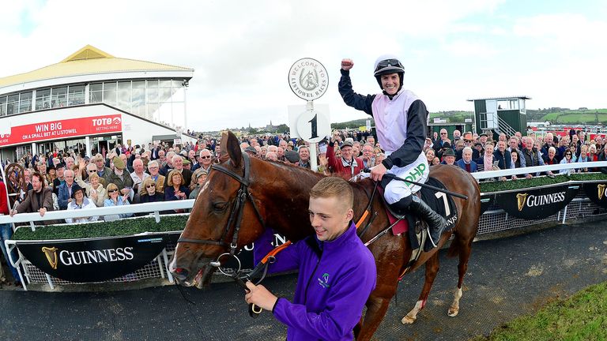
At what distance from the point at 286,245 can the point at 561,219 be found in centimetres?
720

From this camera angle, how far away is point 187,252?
2.07 meters

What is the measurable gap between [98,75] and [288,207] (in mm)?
32912

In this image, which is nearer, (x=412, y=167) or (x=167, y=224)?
(x=412, y=167)

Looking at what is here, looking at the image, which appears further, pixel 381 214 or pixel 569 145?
pixel 569 145

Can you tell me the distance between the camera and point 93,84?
1204 inches

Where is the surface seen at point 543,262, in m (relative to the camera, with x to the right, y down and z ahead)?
(3.52, 1.35, 5.50)

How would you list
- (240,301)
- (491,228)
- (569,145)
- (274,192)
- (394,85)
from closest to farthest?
(274,192)
(394,85)
(240,301)
(491,228)
(569,145)

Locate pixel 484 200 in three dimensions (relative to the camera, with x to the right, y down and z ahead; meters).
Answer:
(2.94, 0.50, 6.11)

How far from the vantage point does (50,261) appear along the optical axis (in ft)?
15.4

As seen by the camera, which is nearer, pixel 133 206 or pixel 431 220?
pixel 431 220

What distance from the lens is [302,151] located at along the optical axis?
24.8 feet

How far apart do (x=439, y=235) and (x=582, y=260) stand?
3.83 metres

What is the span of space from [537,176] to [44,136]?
101 feet

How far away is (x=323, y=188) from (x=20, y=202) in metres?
7.02

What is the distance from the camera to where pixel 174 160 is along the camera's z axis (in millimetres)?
6688

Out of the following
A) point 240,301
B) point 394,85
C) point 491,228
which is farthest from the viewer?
point 491,228

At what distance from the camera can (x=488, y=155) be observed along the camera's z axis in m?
7.51

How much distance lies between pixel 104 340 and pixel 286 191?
2.97m

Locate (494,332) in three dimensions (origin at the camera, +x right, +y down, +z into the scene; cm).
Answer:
(193, 164, 379)

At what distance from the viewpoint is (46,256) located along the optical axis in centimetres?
470

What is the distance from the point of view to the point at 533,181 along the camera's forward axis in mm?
6672

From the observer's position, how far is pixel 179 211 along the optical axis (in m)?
5.68
